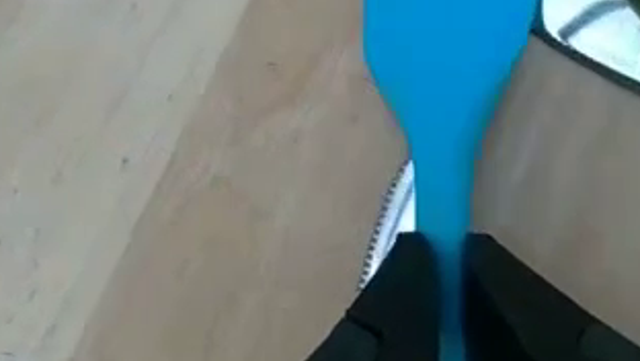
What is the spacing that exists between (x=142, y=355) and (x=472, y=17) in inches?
3.31

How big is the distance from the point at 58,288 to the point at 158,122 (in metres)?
0.037

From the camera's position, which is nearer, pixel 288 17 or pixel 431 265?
pixel 431 265

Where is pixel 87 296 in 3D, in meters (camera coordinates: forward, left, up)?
(0.130, 0.043, -0.021)

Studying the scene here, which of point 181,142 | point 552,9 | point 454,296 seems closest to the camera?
point 454,296

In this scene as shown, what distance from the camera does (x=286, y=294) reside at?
0.390ft

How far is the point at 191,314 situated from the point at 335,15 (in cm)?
6.0

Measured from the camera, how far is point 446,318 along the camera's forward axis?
0.075m

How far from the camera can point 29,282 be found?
133mm

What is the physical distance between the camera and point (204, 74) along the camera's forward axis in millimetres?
126

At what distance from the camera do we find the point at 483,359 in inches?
3.36

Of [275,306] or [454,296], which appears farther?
[275,306]

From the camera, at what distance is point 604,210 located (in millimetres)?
104

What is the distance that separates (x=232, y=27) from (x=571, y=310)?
80 mm

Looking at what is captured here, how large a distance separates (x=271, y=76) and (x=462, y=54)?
0.117 feet

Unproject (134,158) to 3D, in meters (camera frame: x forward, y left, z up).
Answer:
(0.129, 0.035, 0.004)

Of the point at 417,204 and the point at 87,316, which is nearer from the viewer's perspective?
the point at 417,204

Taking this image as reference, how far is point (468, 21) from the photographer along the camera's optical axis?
106 mm

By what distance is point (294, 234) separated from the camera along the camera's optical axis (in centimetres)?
11.9

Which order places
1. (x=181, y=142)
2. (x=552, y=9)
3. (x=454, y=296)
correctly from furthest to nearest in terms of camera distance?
1. (x=181, y=142)
2. (x=552, y=9)
3. (x=454, y=296)

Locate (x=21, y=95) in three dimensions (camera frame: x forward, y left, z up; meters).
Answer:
(0.136, 0.059, 0.017)

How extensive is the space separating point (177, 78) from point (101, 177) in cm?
2.4

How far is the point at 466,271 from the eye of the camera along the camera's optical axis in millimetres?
91
